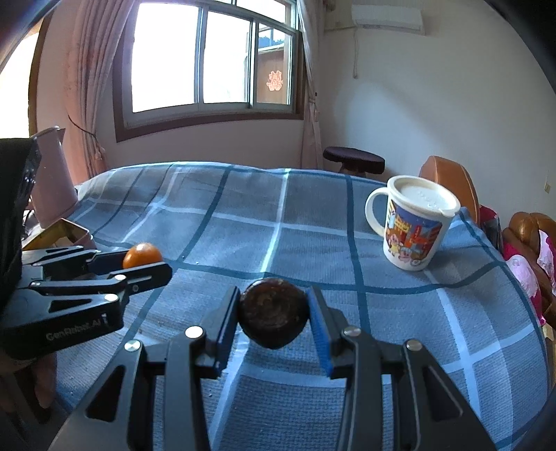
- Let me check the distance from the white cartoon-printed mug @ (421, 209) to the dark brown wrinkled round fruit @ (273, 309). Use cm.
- 18.0 cm
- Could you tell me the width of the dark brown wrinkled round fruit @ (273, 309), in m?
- 0.037 m
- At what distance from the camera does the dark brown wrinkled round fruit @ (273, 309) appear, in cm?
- 10.5 cm
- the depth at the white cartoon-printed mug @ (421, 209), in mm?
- 176 mm
